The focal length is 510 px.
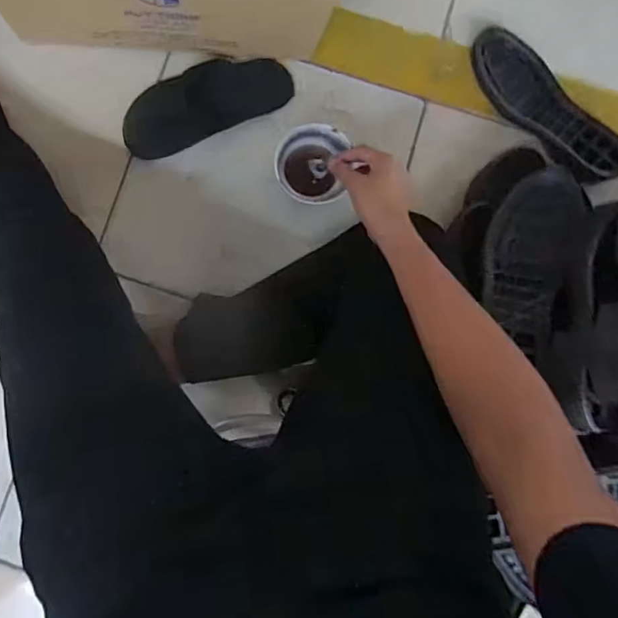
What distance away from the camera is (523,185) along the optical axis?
66.8 centimetres

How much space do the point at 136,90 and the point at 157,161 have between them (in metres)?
0.116

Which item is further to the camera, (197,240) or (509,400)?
(197,240)

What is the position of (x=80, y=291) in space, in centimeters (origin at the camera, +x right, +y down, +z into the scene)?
(-24.1, -2.1, 50.9)

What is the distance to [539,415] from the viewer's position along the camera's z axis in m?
0.426

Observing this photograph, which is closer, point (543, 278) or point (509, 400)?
point (509, 400)

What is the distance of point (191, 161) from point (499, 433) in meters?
0.519

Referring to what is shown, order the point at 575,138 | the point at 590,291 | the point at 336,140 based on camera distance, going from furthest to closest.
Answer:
the point at 575,138 > the point at 336,140 > the point at 590,291

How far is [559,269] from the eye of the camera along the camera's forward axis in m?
0.638

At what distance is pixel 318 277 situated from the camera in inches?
24.50

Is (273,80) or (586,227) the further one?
(273,80)

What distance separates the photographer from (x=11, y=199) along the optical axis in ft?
1.684

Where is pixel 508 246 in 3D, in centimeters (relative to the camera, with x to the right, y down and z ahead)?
(23.4, -8.7, 66.8)

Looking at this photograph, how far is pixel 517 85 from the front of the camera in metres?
0.796

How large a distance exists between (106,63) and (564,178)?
2.098ft

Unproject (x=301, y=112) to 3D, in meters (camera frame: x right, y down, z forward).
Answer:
(-0.013, -0.302, 0.737)

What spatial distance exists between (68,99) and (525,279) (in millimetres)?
649

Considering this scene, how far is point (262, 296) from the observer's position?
0.632 m

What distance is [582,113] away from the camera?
802 mm

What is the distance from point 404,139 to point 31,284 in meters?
0.562

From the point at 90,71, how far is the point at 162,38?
12.8cm

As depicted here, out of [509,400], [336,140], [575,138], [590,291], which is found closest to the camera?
[509,400]

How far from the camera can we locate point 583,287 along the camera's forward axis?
62.0cm
